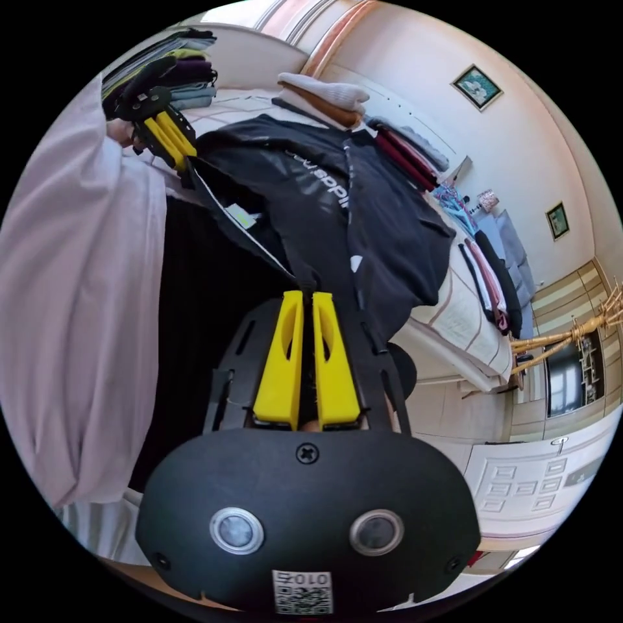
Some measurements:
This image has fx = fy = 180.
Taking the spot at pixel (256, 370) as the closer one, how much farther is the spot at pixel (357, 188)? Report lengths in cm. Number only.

20.2

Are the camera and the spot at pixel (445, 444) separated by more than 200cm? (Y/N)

N

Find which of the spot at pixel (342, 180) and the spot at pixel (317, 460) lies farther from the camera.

spot at pixel (342, 180)

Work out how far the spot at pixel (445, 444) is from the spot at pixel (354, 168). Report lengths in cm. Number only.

164.8

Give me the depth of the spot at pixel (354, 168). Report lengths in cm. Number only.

29.2

